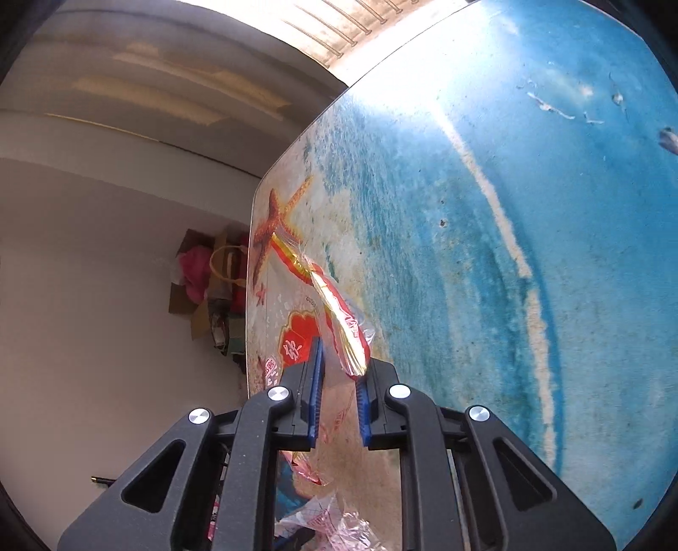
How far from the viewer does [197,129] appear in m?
0.849

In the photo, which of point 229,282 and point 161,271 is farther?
point 161,271

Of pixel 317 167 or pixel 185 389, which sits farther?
pixel 185 389

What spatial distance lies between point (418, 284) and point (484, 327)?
0.052 metres

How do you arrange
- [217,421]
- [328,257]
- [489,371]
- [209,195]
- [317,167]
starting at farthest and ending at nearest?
[209,195], [317,167], [328,257], [489,371], [217,421]

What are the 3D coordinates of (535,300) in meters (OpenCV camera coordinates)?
(0.101, 0.010, 0.105)

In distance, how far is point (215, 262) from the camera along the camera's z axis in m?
0.976

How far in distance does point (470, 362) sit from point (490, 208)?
0.294 ft

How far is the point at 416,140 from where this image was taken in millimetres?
183

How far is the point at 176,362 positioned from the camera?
3.912 feet

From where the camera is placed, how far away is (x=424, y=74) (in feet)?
0.604

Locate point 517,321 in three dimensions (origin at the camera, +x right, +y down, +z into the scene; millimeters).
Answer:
(93, 21, 110)

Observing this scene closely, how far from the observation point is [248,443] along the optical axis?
2.18 inches

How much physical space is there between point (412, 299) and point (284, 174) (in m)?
0.285

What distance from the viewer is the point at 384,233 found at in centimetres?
19.2

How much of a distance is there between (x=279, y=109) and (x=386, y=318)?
964 millimetres

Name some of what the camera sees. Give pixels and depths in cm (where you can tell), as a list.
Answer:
- table [508,211]: 12.2 cm
- clear bag [339,526]

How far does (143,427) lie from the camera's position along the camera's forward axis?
927 millimetres
